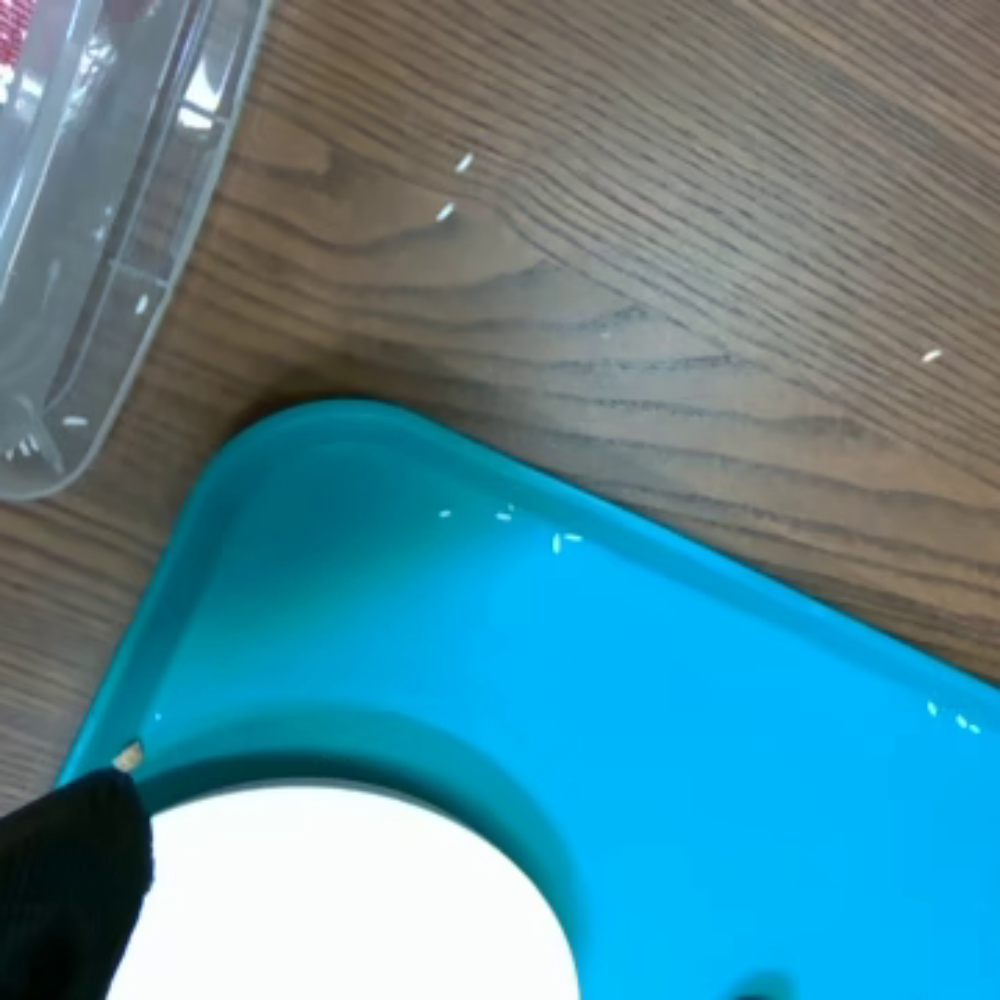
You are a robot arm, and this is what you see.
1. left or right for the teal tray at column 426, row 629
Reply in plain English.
Left for the teal tray at column 426, row 629.
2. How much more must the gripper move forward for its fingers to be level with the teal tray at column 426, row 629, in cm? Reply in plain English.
Close to 16.9 cm.
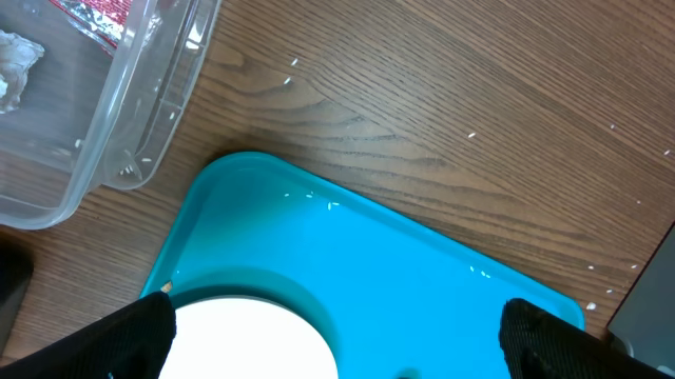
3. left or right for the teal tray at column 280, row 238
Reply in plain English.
Left for the teal tray at column 280, row 238.
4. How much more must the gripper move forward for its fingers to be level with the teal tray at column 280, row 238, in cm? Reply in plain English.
Close to 16.9 cm.
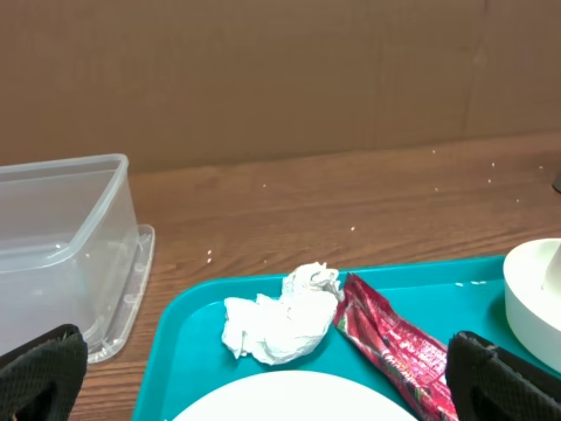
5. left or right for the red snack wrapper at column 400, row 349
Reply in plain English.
Right for the red snack wrapper at column 400, row 349.
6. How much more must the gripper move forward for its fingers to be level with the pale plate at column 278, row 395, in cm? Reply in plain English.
Close to 9.4 cm.
